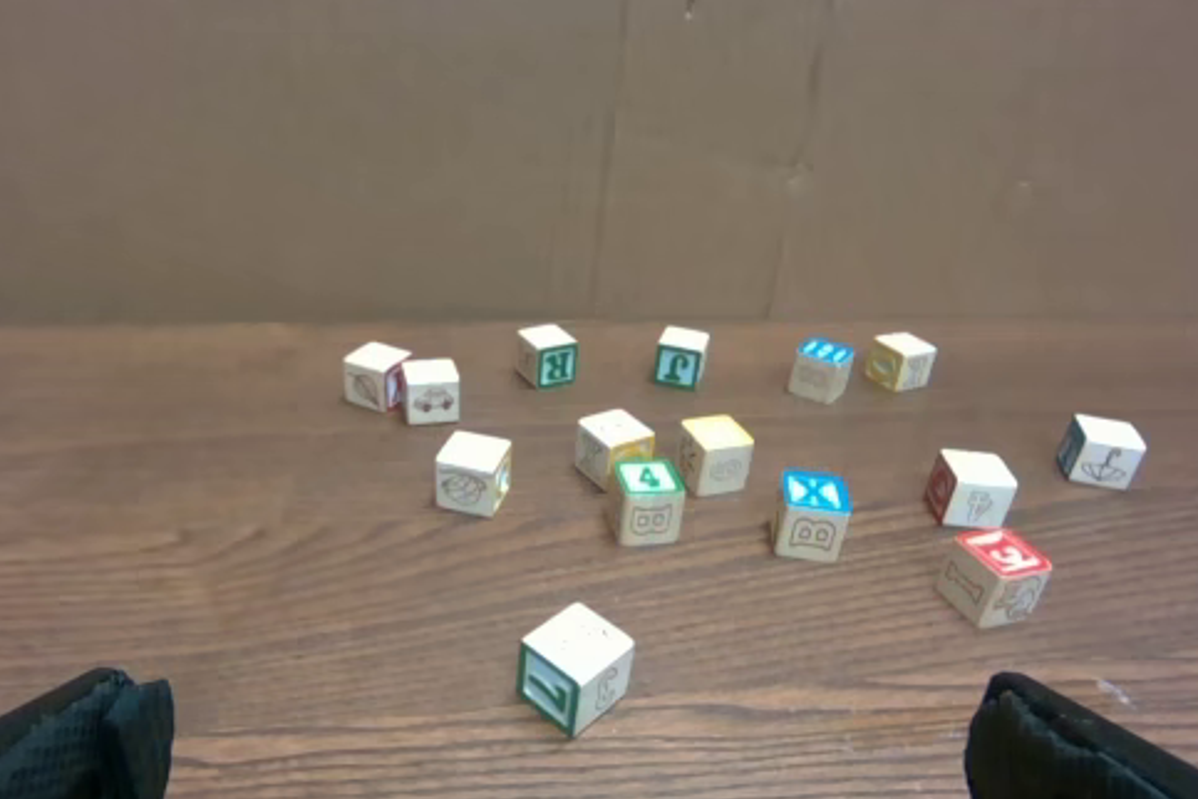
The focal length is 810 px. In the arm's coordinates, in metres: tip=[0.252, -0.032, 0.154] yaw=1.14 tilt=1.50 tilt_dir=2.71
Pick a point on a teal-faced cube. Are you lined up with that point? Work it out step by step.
Teal-faced cube: at (576, 651)
Where the gripper would land if lowered straight down: below the image
Gap right in the image: about 0.024 m
Gap up in the image: about 0.147 m
Image right, in the arm's axes = (cos(yaw), sin(yaw)) = (cos(1.14), sin(1.14)) = (0.418, 0.909)
Image up, in the arm's axes = (-sin(yaw), cos(yaw)) = (-0.909, 0.418)
Move = gap right * image right + gap up * image up = 0.024 * (0.418, 0.909) + 0.147 * (-0.909, 0.418) = (-0.124, 0.083) m
Goal = tip + move = (0.252, -0.032) + (-0.124, 0.083) = (0.128, 0.051) m
Distance to move = sqrt((-0.124)^2 + 0.083^2) = 0.149 m
Lined up (within 0.02 m)? 0.149 >= 0.02, so no
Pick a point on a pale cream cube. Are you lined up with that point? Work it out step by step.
Pale cream cube: at (477, 455)
Where the gripper would land if lowered straight down: below the image
Gap right in the image: about -0.022 m
Gap up in the image: about 0.275 m
Image right, in the arm's axes = (cos(yaw), sin(yaw)) = (cos(1.14), sin(1.14)) = (0.418, 0.909)
Image up, in the arm's axes = (-sin(yaw), cos(yaw)) = (-0.909, 0.418)
Move = gap right * image right + gap up * image up = -0.022 * (0.418, 0.909) + 0.275 * (-0.909, 0.418) = (-0.259, 0.095) m
Goal = tip + move = (0.252, -0.032) + (-0.259, 0.095) = (-0.007, 0.063) m
Distance to move = sqrt((-0.259)^2 + 0.095^2) = 0.276 m
Lined up (within 0.02 m)? 0.276 >= 0.02, so no
